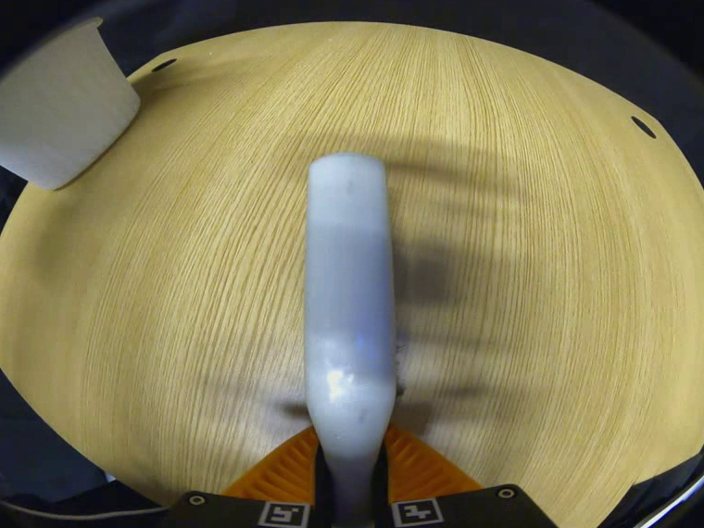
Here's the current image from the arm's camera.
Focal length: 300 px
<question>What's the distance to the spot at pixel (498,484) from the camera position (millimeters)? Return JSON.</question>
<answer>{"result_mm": 116}</answer>
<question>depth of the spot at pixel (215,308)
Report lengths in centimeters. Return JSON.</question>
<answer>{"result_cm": 16.6}</answer>
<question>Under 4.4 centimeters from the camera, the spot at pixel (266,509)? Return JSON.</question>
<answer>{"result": false}</answer>
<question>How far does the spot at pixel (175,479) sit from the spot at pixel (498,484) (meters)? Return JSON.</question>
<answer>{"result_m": 0.219}</answer>
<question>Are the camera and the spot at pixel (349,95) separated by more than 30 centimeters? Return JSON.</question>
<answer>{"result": false}</answer>
